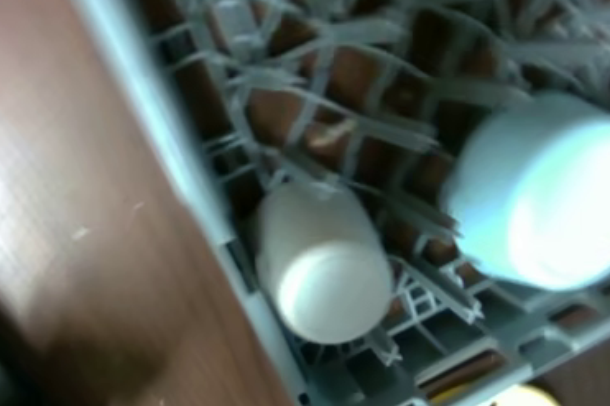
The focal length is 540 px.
Q: checking depth order, the grey dish rack or the small white cup near (323, 267) nearer the camera?
A: small white cup
Q: The small white cup near (323, 267) — how wide is it in reality? Use millimetres. Digits only.
A: 62
